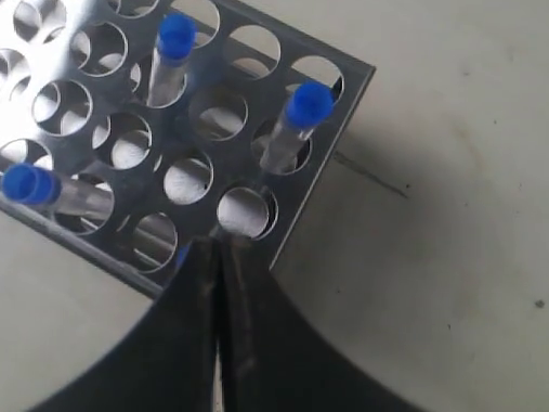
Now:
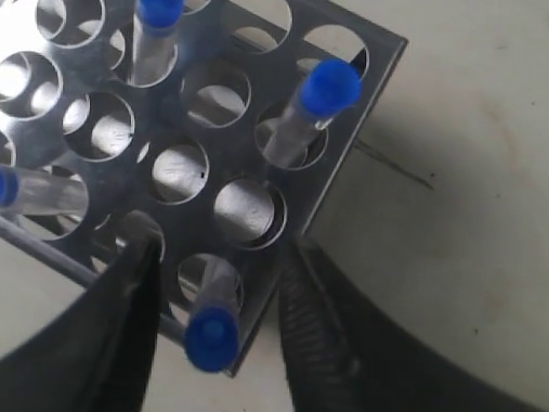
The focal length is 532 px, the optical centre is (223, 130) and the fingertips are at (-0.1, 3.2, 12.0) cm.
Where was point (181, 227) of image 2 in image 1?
[190, 223]
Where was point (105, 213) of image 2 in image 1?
[126, 213]
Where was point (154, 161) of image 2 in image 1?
[166, 170]
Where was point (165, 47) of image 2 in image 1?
[176, 75]
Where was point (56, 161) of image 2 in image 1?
[86, 169]
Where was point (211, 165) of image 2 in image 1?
[215, 171]
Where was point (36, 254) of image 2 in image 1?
[70, 246]
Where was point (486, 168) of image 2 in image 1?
[455, 180]
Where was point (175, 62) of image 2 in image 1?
[185, 88]
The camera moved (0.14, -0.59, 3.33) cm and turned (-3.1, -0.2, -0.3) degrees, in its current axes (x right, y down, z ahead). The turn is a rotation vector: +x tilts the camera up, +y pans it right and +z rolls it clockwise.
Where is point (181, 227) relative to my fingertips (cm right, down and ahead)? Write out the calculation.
Match in image 1: (190, 223)
Lens distortion: small
Corrected for the turn = (190, 223) rotated by (3.1, 0.2, 0.3) degrees = (192, 193)
Parallax in y = 193 - 227 = -34 px
Pixels from centre = 193 - 130 = 63 px
Depth = (focal length * move down - pixels from centre * move ahead) / parallax = (532 * (-0.59) - 63 * 3.33) / (-34) = (-313.88 - 209.79) / (-34) = -523.67 / (-34) = 15.4 cm
Right of the camera = (x - centre x) * depth / focal length = (181 - 223) * 15.4 / 532 = -1.2 cm
Down from the camera = (y - centre y) * depth / focal length = (227 - 130) * 15.4 / 532 = 2.8 cm
Offset = (right, down, depth) - fingertips = (-1.2, 2.8, 15.4) - (-0.1, 3.2, 12.0) = (-1.1, -0.4, 3.4) cm
Would the fingertips close on that exact spot? no
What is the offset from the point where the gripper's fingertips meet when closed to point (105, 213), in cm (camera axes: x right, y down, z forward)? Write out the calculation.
Match in image 1: (126, 213)
Lens distortion: small
Corrected for the turn = (126, 213) rotated by (3.1, 0.2, 0.3) degrees = (128, 183)
Parallax in y = 183 - 213 = -30 px
Pixels from centre = 183 - 130 = 53 px
Depth = (focal length * move down - pixels from centre * move ahead) / parallax = (532 * (-0.59) - 53 * 3.33) / (-30) = (-313.88 - 176.49) / (-30) = -490.37 / (-30) = 16.3 cm
Right of the camera = (x - centre x) * depth / focal length = (105 - 223) * 16.3 / 532 = -3.6 cm
Down from the camera = (y - centre y) * depth / focal length = (213 - 130) * 16.3 / 532 = 2.5 cm
Offset = (right, down, depth) - fingertips = (-3.6, 2.5, 16.3) - (-0.1, 3.2, 12.0) = (-3.5, -0.7, 4.3) cm
Would the fingertips close on that exact spot? no
